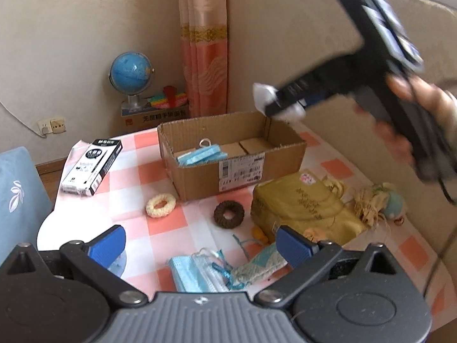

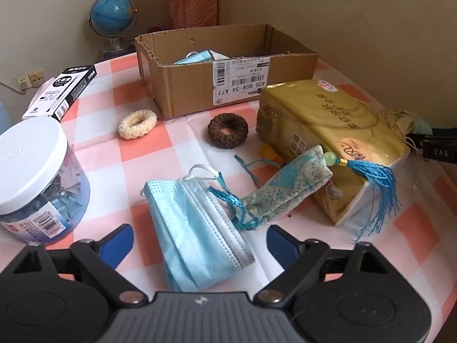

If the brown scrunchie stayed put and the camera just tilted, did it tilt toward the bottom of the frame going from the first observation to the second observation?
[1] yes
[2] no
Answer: [1]
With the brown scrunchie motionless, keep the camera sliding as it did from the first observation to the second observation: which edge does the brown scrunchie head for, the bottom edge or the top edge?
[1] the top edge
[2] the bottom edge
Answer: [1]
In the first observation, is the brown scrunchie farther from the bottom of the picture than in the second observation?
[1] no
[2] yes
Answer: [1]
